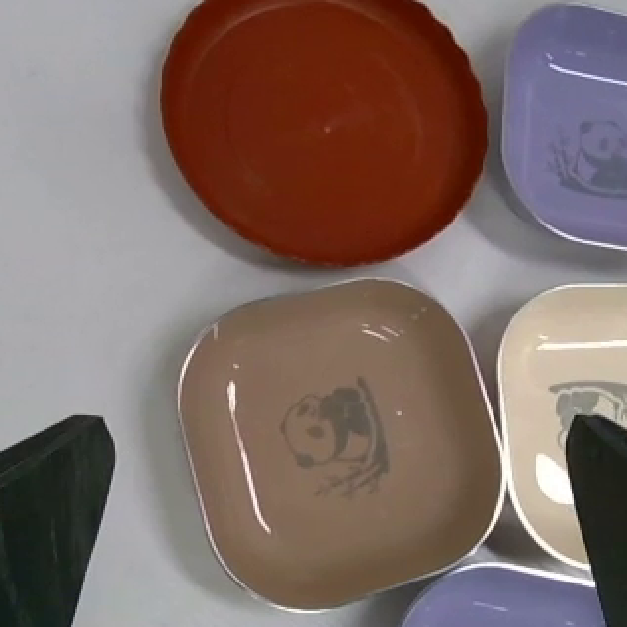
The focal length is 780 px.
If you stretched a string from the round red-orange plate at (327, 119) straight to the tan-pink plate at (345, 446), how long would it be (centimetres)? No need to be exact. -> 18 centimetres.
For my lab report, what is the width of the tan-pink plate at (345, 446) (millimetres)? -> 144 millimetres.
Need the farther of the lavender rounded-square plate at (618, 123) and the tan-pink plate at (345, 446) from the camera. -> The lavender rounded-square plate.
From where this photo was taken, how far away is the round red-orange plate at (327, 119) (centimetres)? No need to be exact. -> 42 centimetres.
